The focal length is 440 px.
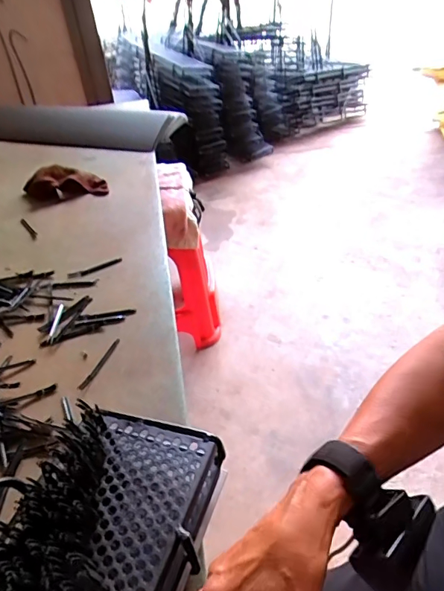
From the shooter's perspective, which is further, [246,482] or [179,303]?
[179,303]

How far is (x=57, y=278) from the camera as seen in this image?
751mm

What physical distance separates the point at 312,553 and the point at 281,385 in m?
0.99

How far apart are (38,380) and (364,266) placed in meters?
1.27

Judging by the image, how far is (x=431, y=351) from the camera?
1.205ft

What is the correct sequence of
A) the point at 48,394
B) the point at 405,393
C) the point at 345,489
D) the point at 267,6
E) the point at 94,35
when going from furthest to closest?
the point at 267,6 → the point at 94,35 → the point at 48,394 → the point at 405,393 → the point at 345,489

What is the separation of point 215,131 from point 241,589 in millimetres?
1837

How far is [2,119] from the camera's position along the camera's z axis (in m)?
1.28

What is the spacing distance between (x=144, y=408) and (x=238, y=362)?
2.549 ft

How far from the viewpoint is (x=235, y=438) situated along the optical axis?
1.12 m

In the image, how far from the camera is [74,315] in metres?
0.68

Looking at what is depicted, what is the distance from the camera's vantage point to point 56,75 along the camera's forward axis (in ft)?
5.73

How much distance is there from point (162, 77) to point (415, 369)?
176.2cm

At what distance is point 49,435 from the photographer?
1.707ft

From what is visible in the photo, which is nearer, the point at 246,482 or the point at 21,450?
the point at 21,450

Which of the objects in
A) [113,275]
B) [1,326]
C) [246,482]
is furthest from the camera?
[246,482]

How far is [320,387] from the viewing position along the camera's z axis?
1.24 m

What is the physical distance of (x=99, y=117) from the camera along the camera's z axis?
1.22 m

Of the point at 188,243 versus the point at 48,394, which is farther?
the point at 188,243

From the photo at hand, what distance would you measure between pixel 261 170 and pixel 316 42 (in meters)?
0.66

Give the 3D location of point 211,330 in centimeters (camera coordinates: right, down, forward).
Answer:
(-3.1, 10.9, 136.4)

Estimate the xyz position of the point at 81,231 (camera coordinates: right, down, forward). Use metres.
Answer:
(-0.272, -0.123, 0.861)

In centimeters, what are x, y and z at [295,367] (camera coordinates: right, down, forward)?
(21.4, 21.0, 129.8)
